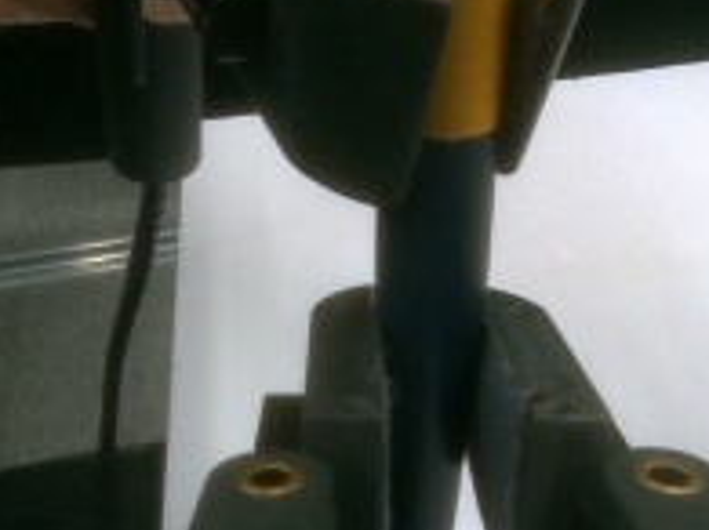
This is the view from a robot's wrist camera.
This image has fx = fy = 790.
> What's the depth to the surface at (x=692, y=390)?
~322 mm
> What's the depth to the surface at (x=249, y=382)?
~340 mm
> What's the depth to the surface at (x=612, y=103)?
~482 mm
